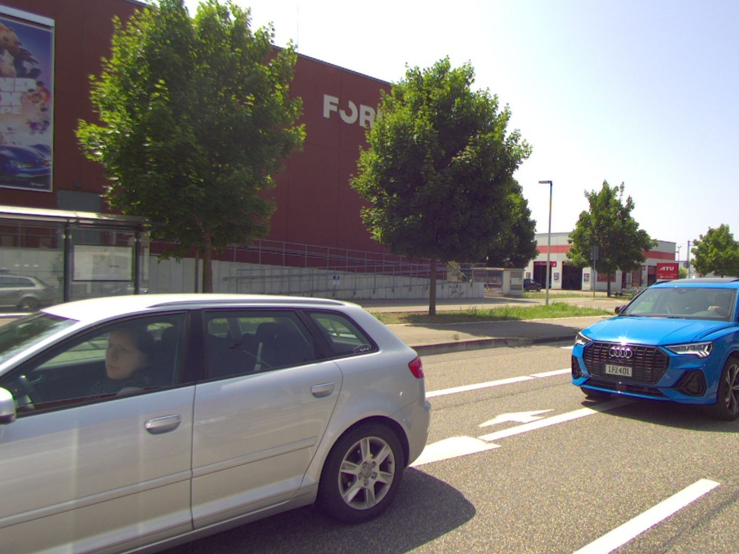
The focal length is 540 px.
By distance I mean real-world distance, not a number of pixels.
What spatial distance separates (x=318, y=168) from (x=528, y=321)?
50.3 feet

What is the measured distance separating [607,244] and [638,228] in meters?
2.81

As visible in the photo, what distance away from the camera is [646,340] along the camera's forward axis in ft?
19.1

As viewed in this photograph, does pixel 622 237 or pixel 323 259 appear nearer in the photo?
pixel 323 259

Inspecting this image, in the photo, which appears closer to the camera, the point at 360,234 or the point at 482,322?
the point at 482,322

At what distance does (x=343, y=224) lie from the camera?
29625 millimetres

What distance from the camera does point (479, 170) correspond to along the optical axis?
16256 mm

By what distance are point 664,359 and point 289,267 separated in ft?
64.8

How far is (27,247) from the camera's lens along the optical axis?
21.6 m

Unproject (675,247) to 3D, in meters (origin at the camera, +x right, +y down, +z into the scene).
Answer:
(44.70, -4.20, 74.60)

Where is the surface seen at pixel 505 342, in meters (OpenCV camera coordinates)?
(3.40, 1.57, 13.11)

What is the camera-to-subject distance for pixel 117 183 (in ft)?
39.6

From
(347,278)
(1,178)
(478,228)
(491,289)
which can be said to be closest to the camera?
(478,228)

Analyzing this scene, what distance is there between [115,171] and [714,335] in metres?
11.3

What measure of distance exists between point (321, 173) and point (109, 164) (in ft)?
57.7

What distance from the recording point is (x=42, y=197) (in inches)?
860

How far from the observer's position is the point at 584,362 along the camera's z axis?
251 inches

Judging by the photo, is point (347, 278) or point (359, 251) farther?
point (359, 251)

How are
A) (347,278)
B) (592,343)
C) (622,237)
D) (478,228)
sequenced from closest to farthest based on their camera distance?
(592,343)
(478,228)
(347,278)
(622,237)

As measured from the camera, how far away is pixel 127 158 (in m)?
11.8

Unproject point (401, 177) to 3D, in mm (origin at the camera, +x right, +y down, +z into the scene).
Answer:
(1029, -2992, 16721)

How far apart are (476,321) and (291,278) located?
1153cm

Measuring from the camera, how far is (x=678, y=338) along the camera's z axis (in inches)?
222
